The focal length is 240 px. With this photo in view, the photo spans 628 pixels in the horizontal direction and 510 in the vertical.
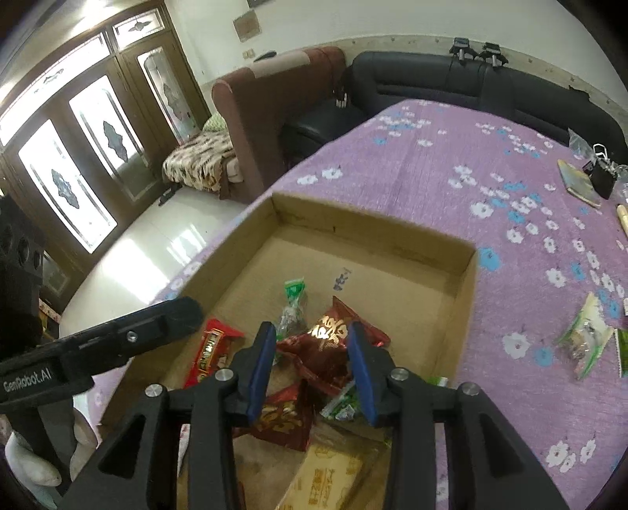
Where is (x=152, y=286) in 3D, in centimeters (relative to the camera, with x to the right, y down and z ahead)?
(-117.1, 15.1, 148.0)

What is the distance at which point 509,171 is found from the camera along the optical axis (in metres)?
0.242

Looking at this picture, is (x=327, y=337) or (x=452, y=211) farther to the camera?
(x=452, y=211)

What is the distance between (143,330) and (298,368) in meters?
0.094

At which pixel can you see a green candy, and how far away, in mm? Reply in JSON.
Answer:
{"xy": [293, 310], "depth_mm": 170}

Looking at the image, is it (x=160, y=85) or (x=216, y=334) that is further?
(x=160, y=85)

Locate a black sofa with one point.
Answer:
(471, 86)

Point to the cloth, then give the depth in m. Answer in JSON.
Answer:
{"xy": [451, 157], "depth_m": 0.283}

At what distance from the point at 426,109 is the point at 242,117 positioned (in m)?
0.896

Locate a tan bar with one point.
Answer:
[330,479]

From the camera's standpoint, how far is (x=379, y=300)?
180 mm

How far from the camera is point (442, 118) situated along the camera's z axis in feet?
1.231

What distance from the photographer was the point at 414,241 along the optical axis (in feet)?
0.590

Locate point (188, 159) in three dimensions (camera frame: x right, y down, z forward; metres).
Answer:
(-1.045, -0.897, 1.695)

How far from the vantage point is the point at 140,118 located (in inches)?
71.59

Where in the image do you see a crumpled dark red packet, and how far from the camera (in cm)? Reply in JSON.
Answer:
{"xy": [334, 345], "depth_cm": 13.4}

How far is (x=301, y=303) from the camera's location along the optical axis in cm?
18.2

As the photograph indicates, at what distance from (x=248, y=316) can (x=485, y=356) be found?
7.58 inches

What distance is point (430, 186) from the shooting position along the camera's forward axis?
0.820 feet

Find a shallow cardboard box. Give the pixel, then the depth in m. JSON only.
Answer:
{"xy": [373, 222], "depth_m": 0.192}

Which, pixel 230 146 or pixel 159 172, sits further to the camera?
pixel 159 172

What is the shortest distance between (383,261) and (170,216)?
91.73 inches

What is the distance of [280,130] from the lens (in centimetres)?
116.5
